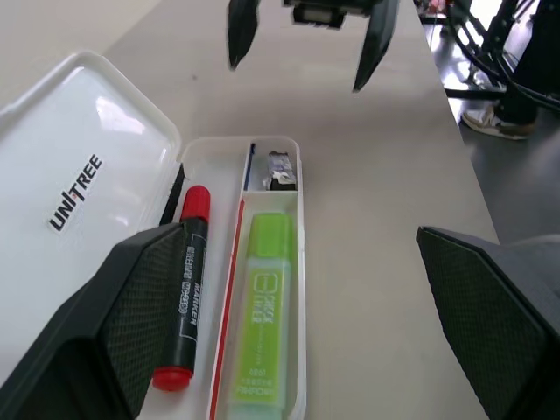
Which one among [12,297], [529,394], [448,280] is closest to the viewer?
[529,394]

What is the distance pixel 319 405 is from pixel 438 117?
24.6cm

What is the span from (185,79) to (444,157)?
25.5 cm

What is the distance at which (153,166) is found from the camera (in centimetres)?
21.0

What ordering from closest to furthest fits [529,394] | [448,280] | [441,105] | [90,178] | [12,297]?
[529,394] → [448,280] → [12,297] → [90,178] → [441,105]

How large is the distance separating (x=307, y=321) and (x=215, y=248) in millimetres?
70

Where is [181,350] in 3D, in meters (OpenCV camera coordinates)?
(-0.044, 0.063, 0.155)

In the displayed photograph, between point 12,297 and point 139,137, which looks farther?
point 139,137

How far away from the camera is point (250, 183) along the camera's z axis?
242 mm

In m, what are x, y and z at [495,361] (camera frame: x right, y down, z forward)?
(0.042, 0.030, 0.067)

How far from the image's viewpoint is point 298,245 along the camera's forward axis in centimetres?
19.6

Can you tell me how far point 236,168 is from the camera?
25.2cm

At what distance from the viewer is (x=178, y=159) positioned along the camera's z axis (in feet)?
0.811

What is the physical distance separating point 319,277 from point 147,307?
5.00 inches

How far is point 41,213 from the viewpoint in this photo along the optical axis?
14.3 cm

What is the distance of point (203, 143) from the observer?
0.851ft

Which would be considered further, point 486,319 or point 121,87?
point 121,87

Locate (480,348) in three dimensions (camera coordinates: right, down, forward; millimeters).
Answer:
(42, 29, 71)

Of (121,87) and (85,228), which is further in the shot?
(121,87)

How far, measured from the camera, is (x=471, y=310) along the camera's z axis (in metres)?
0.074

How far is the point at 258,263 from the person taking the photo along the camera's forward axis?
0.186 metres

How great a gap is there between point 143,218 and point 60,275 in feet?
0.182

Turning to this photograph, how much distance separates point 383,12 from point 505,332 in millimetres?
213
